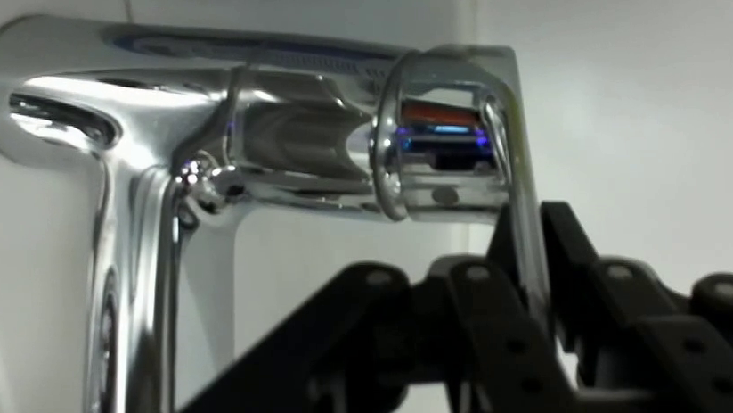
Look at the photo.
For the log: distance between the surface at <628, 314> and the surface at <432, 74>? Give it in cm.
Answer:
9.2 cm
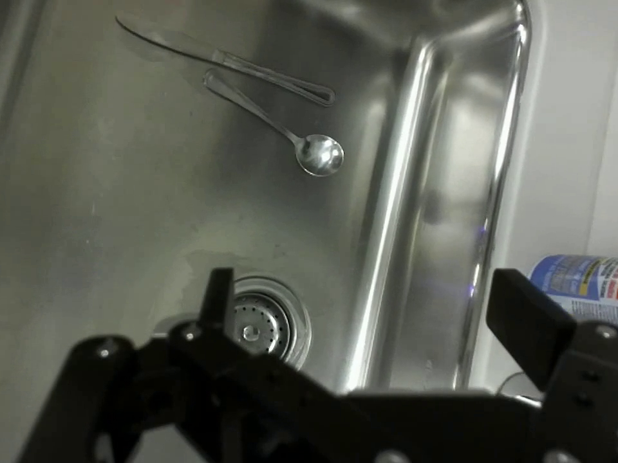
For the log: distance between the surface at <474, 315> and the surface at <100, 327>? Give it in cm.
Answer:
31.6 cm
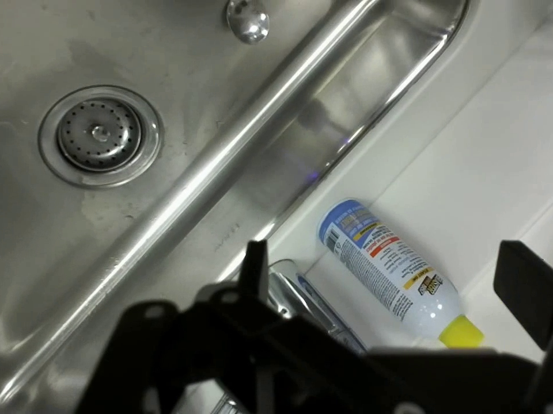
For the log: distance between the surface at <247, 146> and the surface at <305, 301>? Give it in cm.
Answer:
19.2 cm
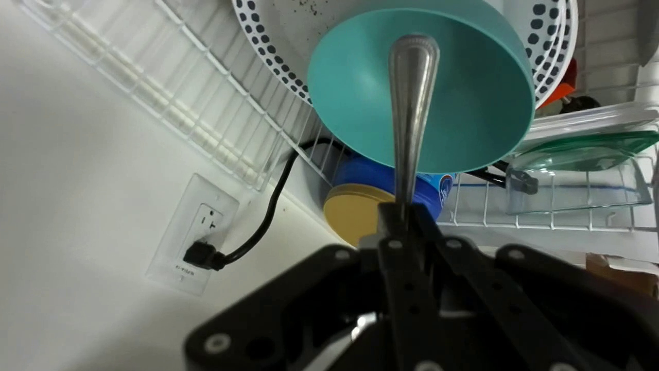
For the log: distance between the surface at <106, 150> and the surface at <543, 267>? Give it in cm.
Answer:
36.0 cm
